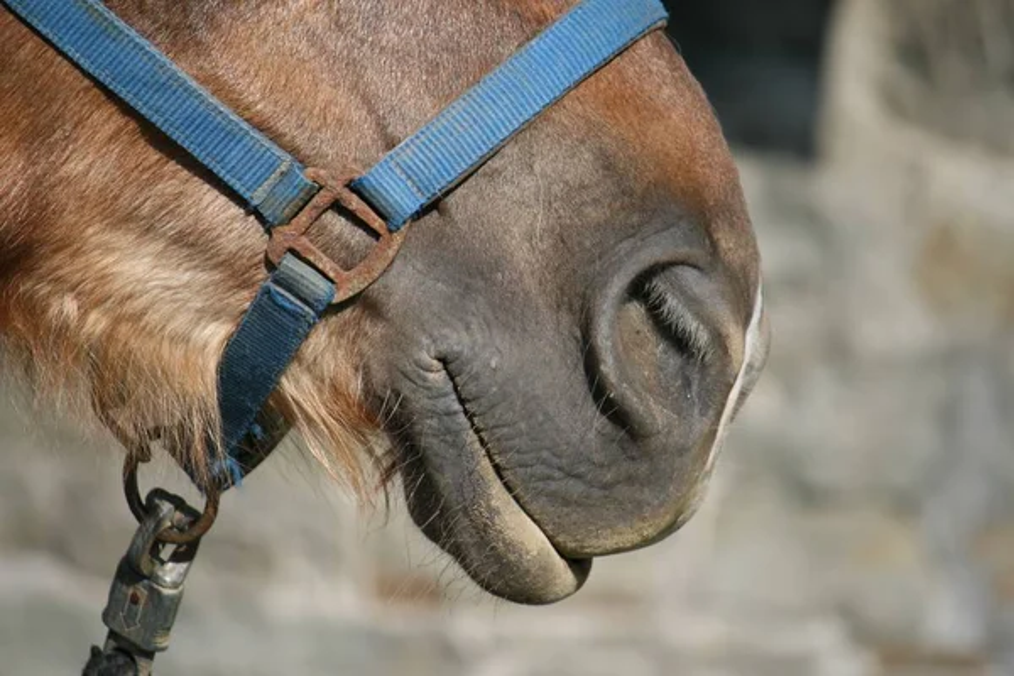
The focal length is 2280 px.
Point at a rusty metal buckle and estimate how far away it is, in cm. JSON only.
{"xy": [320, 259], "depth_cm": 85.8}
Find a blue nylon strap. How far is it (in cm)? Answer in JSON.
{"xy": [264, 359], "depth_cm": 88.1}
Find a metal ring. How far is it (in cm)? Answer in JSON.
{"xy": [179, 519], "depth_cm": 91.8}
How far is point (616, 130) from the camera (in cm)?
85.8
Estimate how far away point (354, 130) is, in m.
0.858
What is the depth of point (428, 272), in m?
0.856
